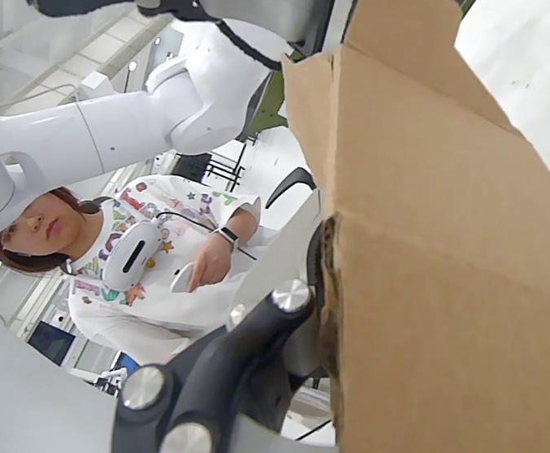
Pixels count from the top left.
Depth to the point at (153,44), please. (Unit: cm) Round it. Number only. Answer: 557
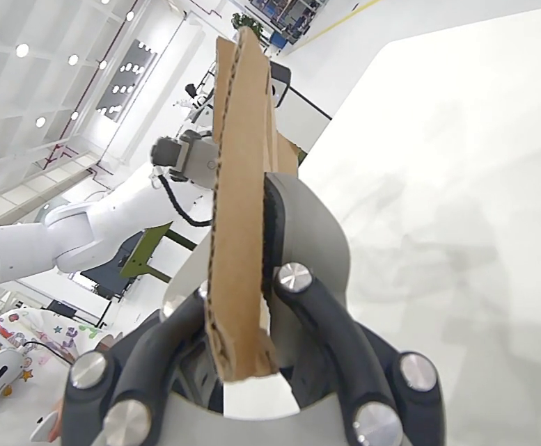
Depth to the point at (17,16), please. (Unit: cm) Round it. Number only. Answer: 395
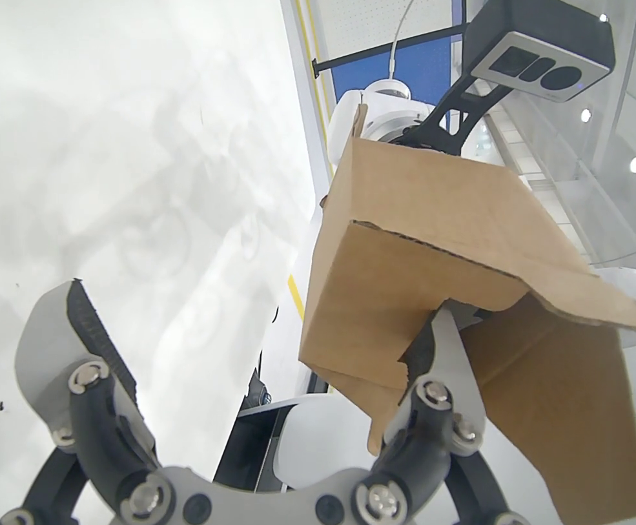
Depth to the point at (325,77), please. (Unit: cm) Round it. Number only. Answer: 286
